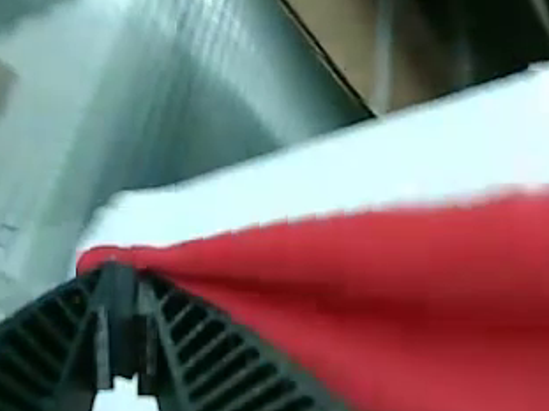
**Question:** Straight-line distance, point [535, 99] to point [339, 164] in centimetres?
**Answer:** 15.2 centimetres.

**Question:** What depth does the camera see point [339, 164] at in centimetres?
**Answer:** 65.4 centimetres.

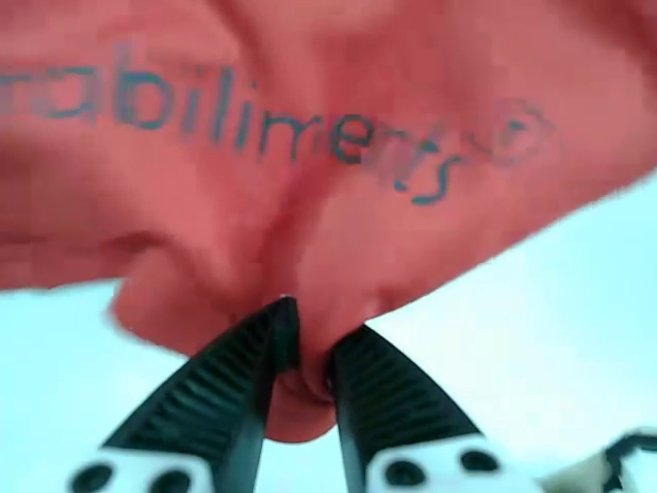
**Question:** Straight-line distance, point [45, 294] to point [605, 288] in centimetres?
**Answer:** 20.8 centimetres.

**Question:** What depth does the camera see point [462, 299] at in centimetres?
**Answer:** 17.8 centimetres.

